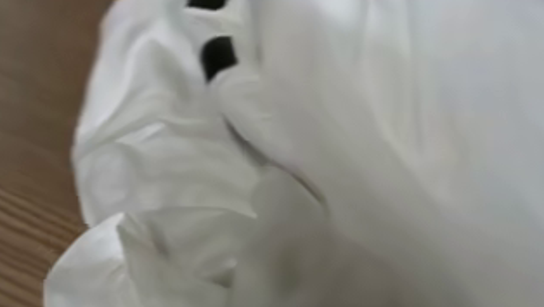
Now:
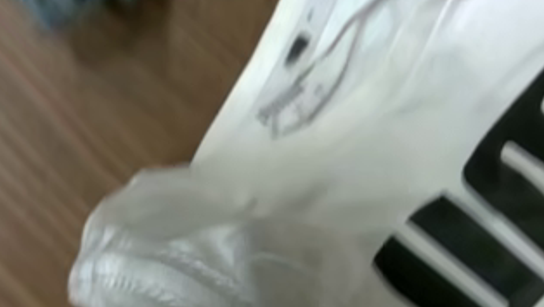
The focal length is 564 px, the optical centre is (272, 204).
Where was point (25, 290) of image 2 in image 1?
out of view
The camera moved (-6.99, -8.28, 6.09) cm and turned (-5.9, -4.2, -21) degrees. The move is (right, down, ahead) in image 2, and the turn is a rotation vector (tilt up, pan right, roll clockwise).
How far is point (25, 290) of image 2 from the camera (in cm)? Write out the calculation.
Match in image 1: out of view, so can't triangulate
Depth ~ 23.9 cm
